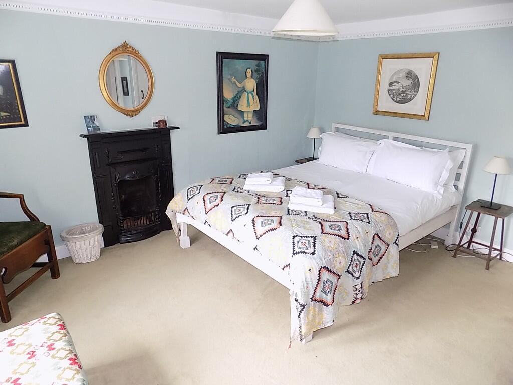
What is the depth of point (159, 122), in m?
3.019
